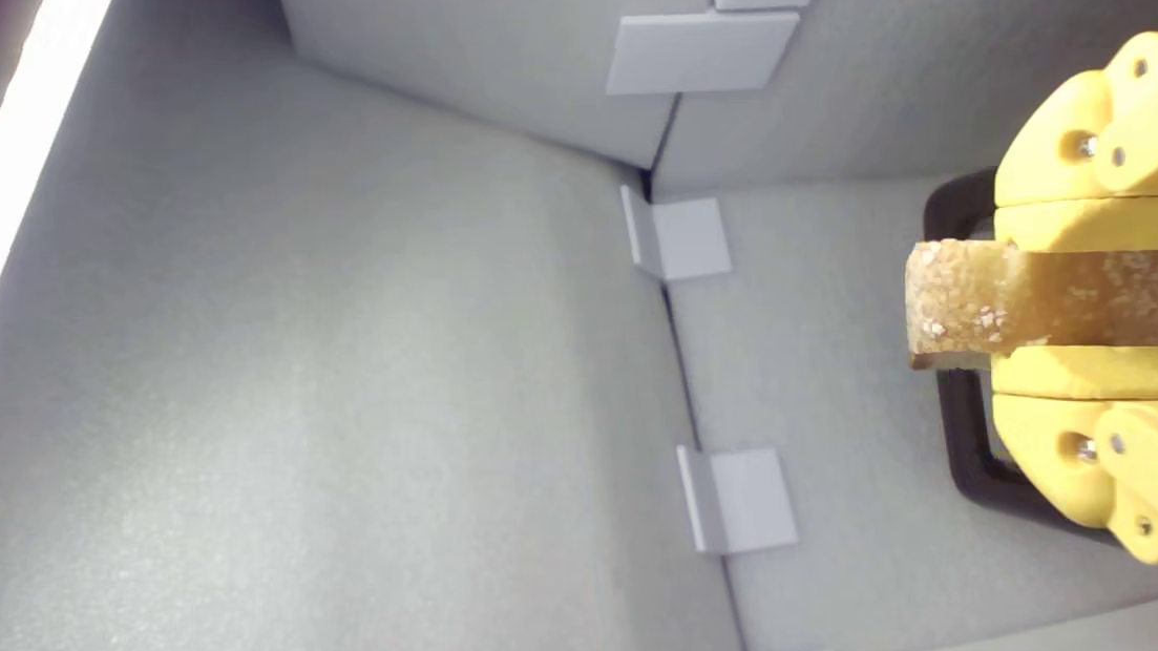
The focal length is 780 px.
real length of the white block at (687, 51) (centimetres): 12.9
